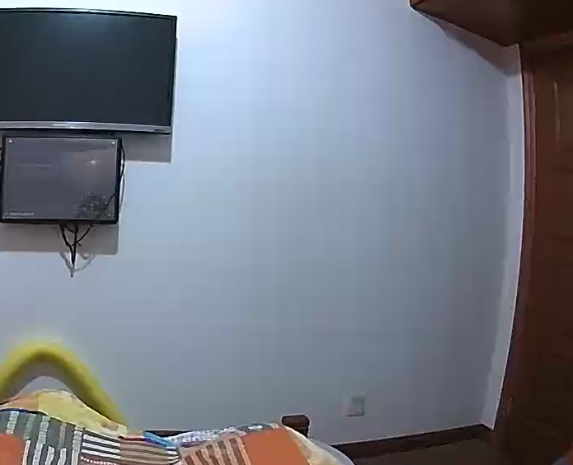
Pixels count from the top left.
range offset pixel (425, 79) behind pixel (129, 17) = 0.60 metres
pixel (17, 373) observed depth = 1.48 metres
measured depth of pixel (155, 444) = 0.93 metres
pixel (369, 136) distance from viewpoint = 2.05 metres
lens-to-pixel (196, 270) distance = 1.76 metres
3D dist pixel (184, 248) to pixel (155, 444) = 0.90 metres
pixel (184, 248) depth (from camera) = 1.74 metres
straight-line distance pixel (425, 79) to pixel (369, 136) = 0.45 metres
